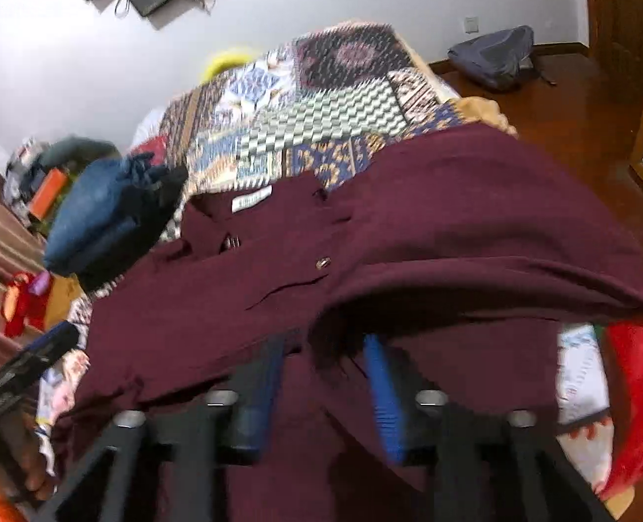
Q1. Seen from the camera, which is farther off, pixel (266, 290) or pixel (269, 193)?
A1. pixel (269, 193)

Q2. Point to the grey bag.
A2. (494, 56)

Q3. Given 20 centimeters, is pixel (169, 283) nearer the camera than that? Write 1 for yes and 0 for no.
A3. 0

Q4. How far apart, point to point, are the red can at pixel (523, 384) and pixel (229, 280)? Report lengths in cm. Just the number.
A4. Can't see any red can

